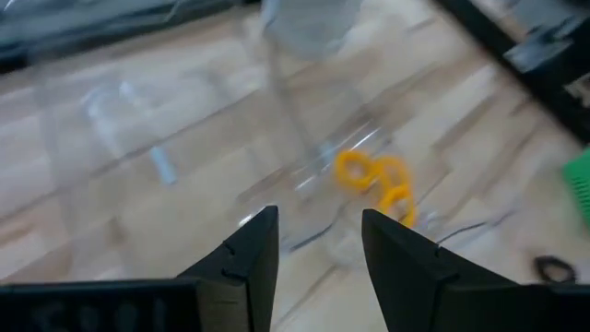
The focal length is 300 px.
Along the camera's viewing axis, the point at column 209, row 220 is 0.287 m out.
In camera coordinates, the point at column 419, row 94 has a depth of 0.450 m.
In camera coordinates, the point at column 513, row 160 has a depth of 0.449 m.
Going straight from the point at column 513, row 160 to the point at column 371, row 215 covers 0.464 m.
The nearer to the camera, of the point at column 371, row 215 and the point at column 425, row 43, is the point at column 371, row 215.
